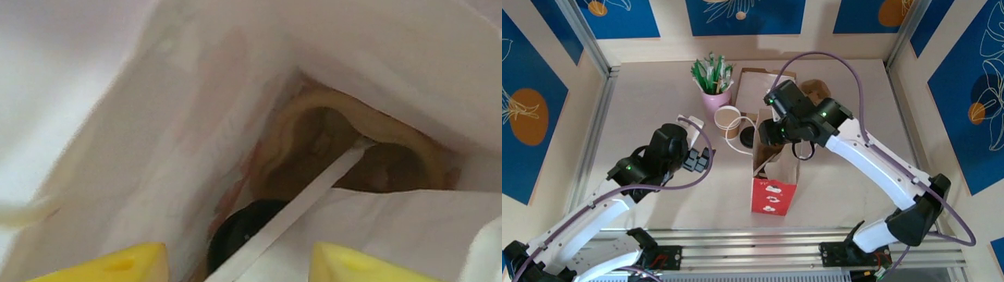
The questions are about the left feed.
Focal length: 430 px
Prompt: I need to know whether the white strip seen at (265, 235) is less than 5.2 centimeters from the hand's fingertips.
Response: No.

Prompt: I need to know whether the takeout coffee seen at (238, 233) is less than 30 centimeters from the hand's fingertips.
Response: Yes.

